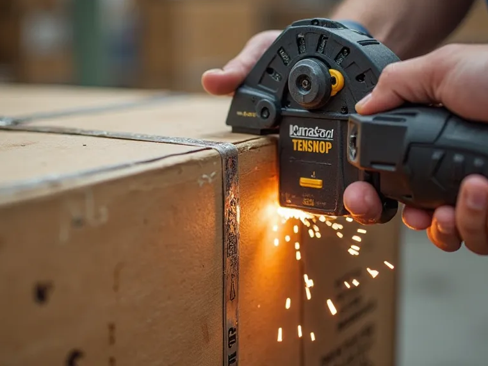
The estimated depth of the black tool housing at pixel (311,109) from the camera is 30.2 in.
